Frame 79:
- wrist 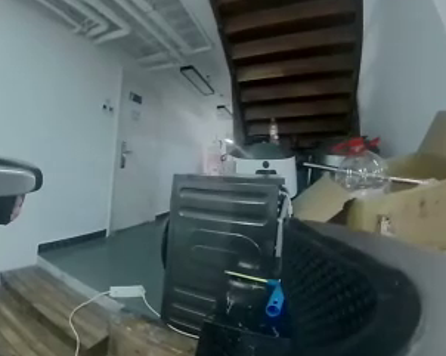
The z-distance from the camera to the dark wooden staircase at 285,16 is 1.7 meters.
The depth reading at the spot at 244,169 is 1.8 meters.
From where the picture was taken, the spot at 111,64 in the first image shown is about 2.1 meters away.
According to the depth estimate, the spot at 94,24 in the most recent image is 1.6 meters from the camera.
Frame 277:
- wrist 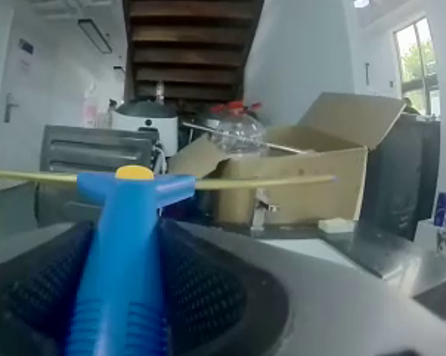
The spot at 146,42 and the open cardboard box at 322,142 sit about 1.9 meters from each other.
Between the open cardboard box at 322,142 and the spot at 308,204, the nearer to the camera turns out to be the spot at 308,204.
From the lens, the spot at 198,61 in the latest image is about 2.2 meters away.
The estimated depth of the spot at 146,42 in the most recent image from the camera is 1.9 meters.
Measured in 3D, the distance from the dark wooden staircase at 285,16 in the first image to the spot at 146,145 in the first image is 2.3 meters.
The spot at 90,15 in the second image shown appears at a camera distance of 2.0 meters.
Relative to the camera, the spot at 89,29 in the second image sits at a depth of 2.1 meters.
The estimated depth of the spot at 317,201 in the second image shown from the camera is 0.9 meters.
